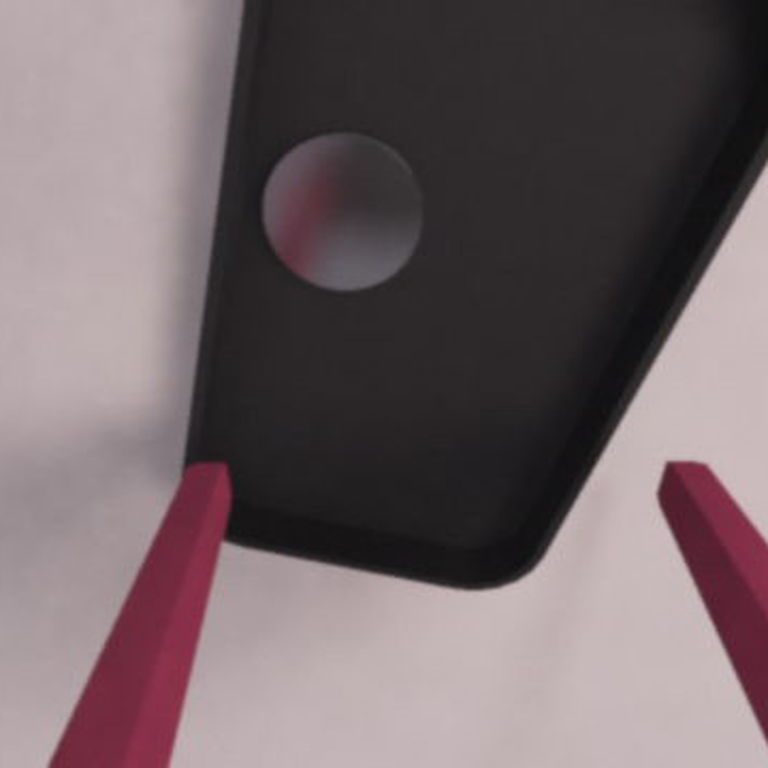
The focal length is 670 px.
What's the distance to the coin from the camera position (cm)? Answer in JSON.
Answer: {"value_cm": 9.7}
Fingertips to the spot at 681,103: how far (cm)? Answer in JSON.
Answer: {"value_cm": 6.2}
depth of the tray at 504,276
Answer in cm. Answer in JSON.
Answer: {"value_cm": 10.5}
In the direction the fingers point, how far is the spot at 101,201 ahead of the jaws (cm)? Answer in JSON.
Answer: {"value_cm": 2.3}
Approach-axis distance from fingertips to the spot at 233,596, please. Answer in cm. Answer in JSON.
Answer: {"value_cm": 2.2}
